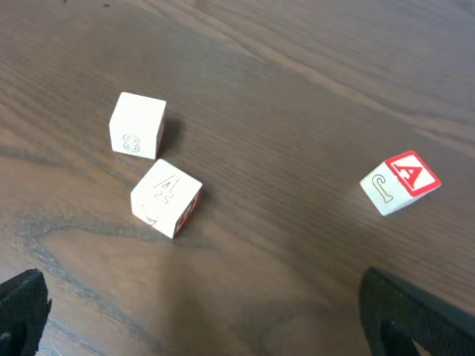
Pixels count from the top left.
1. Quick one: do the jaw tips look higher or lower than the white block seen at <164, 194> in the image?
In the image, the jaw tips appear lower than the white block seen at <164, 194>.
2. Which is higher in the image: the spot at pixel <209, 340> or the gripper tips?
The gripper tips are higher in the image.
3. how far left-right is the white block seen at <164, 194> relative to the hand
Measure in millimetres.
Roughly 19 mm to the left for the white block seen at <164, 194>.
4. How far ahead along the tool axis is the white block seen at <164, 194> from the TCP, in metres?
About 0.083 m.
